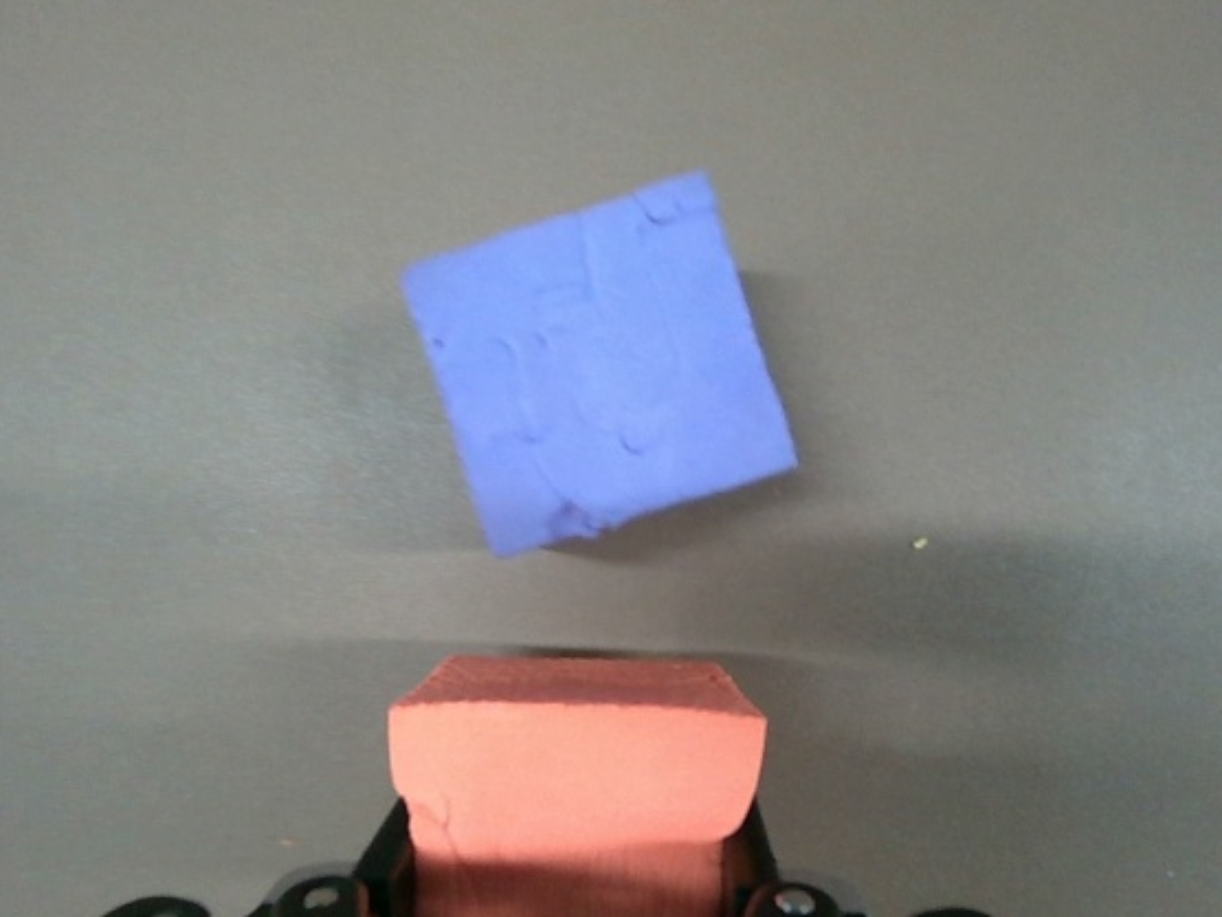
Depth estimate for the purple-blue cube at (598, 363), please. 16.0cm
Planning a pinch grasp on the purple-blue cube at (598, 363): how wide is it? 5.9cm
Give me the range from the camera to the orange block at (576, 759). 13.3cm
